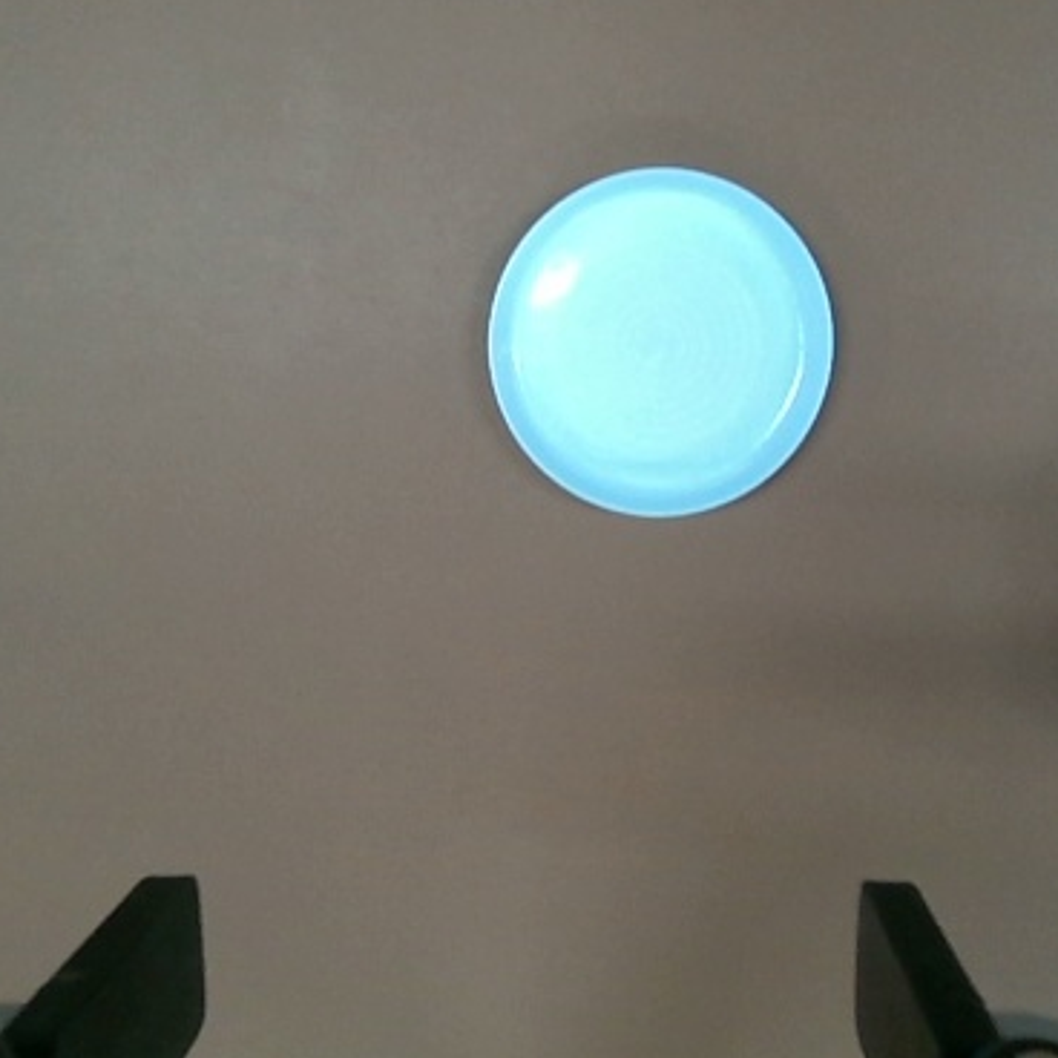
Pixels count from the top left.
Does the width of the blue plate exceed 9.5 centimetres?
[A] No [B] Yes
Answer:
[B] Yes
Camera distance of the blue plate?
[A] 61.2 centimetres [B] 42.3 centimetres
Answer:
[A] 61.2 centimetres
